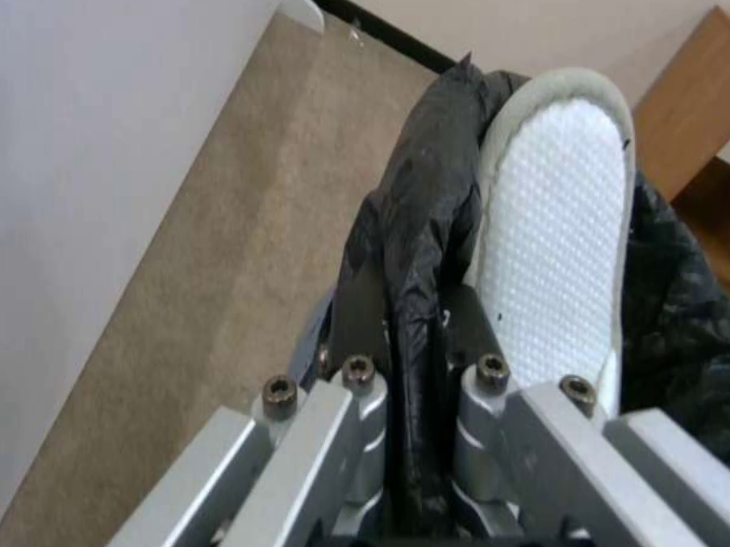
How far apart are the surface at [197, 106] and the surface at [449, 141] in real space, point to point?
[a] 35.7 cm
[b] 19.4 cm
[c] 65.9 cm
[c] 65.9 cm
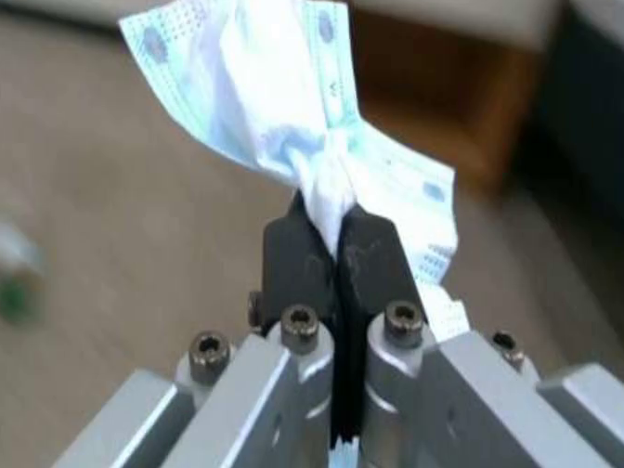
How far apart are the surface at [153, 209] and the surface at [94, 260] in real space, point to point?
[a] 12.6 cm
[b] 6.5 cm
[a] 12.6 cm
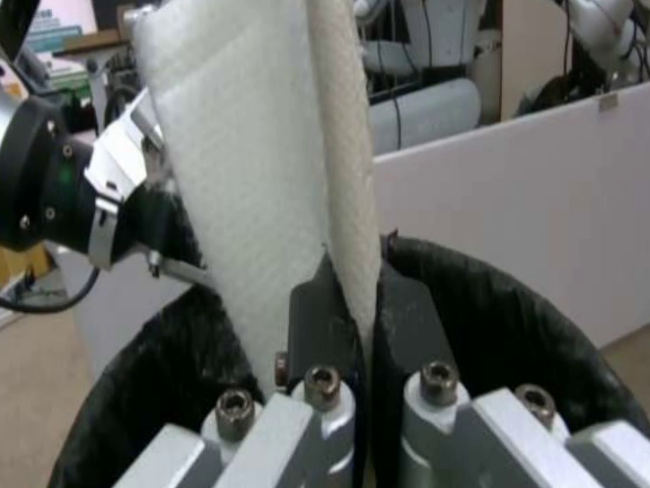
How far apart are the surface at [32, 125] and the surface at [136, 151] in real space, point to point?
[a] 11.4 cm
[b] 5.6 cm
[b] 5.6 cm
